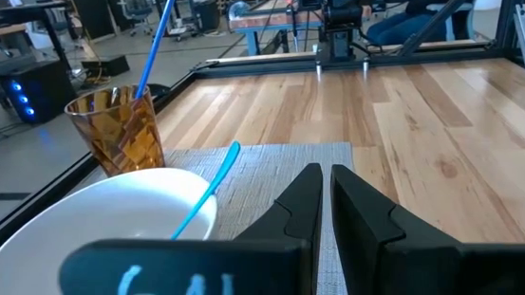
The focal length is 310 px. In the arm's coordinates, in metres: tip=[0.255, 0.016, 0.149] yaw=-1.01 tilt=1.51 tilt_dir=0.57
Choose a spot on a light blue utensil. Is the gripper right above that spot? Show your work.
Light blue utensil: pixel (207, 192)
Where the gripper would land: below the image
Error right in the image ≈ -0.097 m
Error up in the image ≈ 0.115 m
Image right, in the arm's axes = (cos(yaw), sin(yaw)) = (cos(-1.01), sin(-1.01)) = (0.532, -0.847)
Image up, in the arm's axes = (-sin(yaw), cos(yaw)) = (0.847, 0.532)
Move = error right · image right + error up · image up = -0.097 · (0.532, -0.847) + 0.115 · (0.847, 0.532) = (0.046, 0.143) m
New position = tip + move = (0.255, 0.016) + (0.046, 0.143) = (0.301, 0.159) m
Distance to move = √(0.046² + 0.143²) = 0.150 m
Lined up (within 0.02 m)? 0.150 ≥ 0.02, so no
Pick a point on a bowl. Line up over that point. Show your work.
Bowl: pixel (111, 214)
Where the gripper would land: below the image
Error right in the image ≈ -0.191 m
Error up in the image ≈ 0.122 m
Image right, in the arm's axes = (cos(yaw), sin(yaw)) = (cos(-1.01), sin(-1.01)) = (0.532, -0.847)
Image up, in the arm's axes = (-sin(yaw), cos(yaw)) = (0.847, 0.532)
Move = error right · image right + error up · image up = -0.191 · (0.532, -0.847) + 0.122 · (0.847, 0.532) = (0.002, 0.227) m
New position = tip + move = (0.255, 0.016) + (0.002, 0.227) = (0.257, 0.243) m
Distance to move = √(0.002² + 0.227²) = 0.227 m
Lined up already (within 0.02 m)? 0.227 ≥ 0.02, so no
